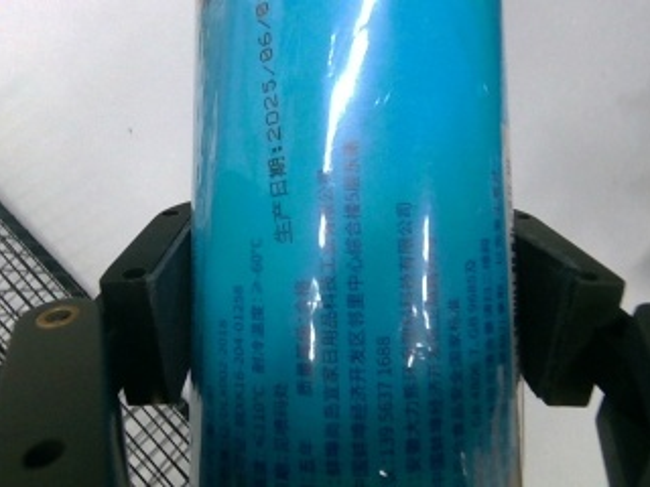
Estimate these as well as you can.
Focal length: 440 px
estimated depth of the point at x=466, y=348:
7cm
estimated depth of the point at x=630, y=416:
7cm
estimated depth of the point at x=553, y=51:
29cm
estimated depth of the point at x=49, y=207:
27cm
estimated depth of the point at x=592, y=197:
28cm
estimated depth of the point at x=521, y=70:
29cm
